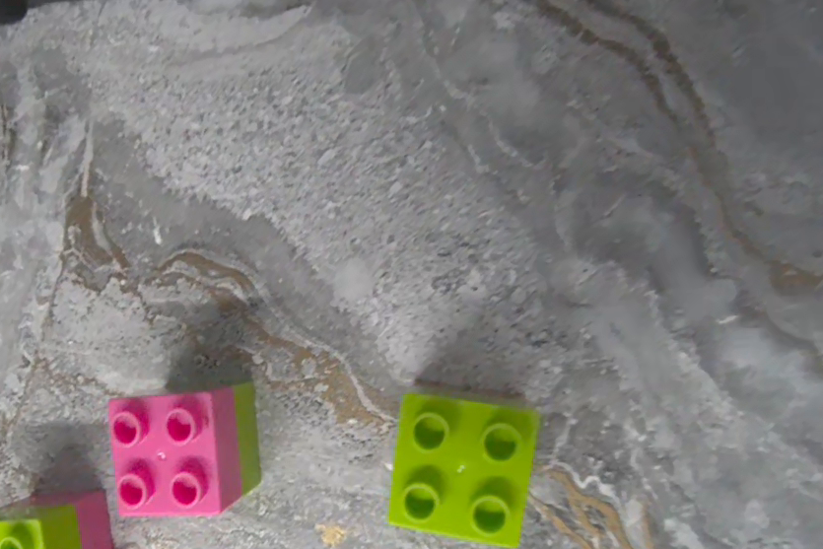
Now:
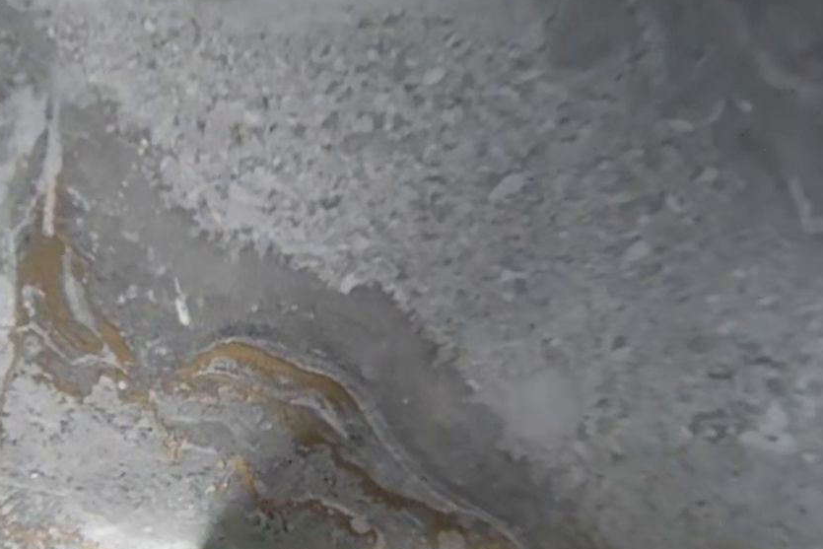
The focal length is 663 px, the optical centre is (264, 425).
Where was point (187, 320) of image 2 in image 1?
[160, 241]
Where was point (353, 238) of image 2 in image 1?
[248, 188]
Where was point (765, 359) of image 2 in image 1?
[466, 243]
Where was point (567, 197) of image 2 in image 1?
[358, 160]
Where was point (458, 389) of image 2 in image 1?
[308, 271]
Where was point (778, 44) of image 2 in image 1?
[454, 77]
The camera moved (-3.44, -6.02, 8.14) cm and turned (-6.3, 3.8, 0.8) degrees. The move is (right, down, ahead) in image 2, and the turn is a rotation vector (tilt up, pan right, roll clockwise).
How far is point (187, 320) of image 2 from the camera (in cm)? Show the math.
Same point in image 1: (160, 241)
Lens distortion: small, but non-square pixels can throw off triangulation
Depth by eye ≈ 12.4 cm
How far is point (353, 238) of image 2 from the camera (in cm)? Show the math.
Same point in image 1: (248, 188)
Lens distortion: small, but non-square pixels can throw off triangulation
Depth by eye ≈ 11.4 cm
